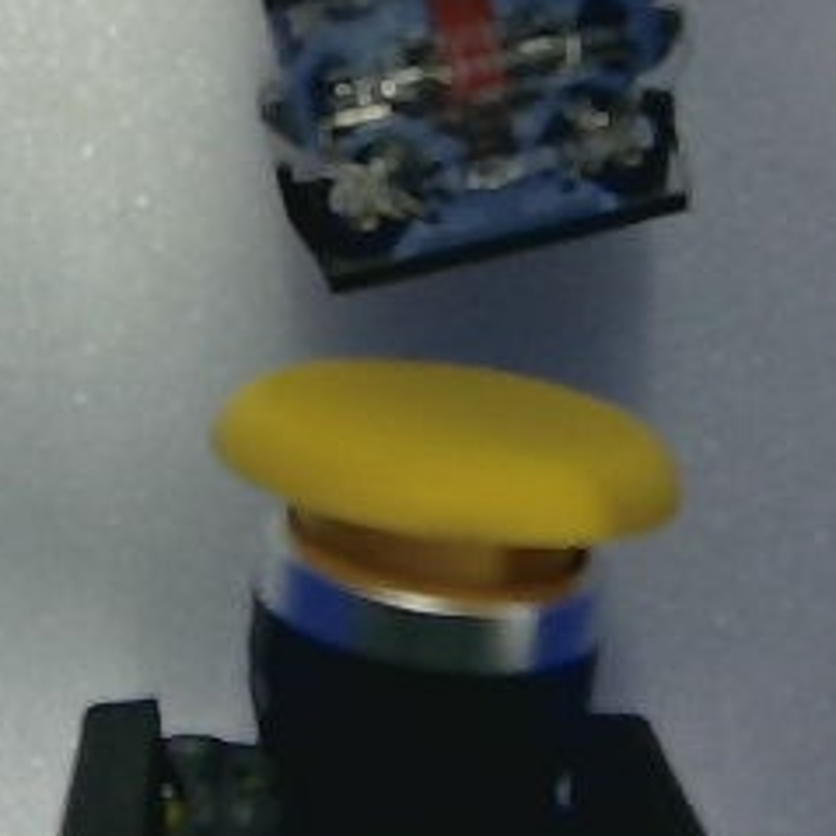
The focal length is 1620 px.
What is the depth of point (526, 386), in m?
0.15
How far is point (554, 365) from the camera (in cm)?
17.2
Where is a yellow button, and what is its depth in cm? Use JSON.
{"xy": [390, 445], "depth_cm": 13.2}
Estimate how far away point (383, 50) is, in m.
0.14
